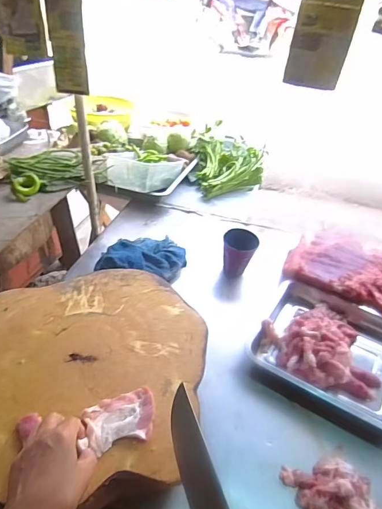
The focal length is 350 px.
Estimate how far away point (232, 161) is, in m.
1.143
